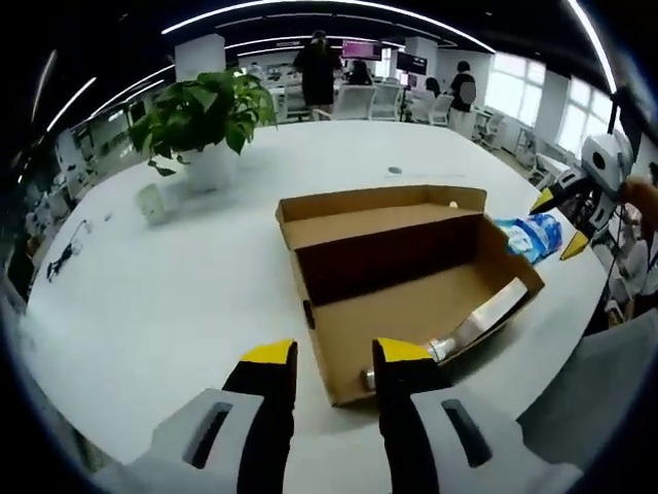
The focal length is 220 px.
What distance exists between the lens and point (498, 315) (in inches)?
7.37

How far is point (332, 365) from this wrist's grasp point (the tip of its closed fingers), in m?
0.121

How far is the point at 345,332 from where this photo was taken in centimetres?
24.2

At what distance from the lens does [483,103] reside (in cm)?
357.9

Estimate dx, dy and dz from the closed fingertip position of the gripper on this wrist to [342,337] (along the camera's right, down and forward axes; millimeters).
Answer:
(10, 58, 114)

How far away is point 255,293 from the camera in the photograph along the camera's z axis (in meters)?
0.279

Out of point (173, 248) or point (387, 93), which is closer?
point (173, 248)

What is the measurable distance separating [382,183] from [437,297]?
1.019 ft

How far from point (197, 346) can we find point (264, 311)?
10.7 cm

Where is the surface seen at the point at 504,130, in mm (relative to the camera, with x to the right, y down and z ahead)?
(3707, -2520, 3207)

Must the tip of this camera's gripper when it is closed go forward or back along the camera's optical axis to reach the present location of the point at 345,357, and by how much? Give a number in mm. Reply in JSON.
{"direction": "forward", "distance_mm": 96}

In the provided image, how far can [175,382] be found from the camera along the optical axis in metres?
0.175

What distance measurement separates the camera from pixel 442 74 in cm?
417.2

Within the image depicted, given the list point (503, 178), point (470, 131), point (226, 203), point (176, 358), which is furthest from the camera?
point (470, 131)

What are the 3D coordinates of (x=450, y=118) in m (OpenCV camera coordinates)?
(1.929, -2.115, 2.842)

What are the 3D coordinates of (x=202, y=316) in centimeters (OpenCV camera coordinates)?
(-18.6, 10.0, 24.7)

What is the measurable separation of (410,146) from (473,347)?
702 millimetres

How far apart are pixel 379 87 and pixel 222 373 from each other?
2.889 metres

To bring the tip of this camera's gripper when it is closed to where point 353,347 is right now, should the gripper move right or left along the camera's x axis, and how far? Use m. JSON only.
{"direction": "right", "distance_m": 0.022}

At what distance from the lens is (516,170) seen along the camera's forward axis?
2.772 m

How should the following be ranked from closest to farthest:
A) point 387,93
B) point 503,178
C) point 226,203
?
point 226,203
point 503,178
point 387,93

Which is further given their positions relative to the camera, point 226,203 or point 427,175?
point 427,175

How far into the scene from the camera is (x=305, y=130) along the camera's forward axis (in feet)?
2.654

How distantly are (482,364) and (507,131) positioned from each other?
5443 mm

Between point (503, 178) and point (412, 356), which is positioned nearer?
point (412, 356)

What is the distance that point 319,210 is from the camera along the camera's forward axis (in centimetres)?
36.8

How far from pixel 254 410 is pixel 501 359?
0.315m
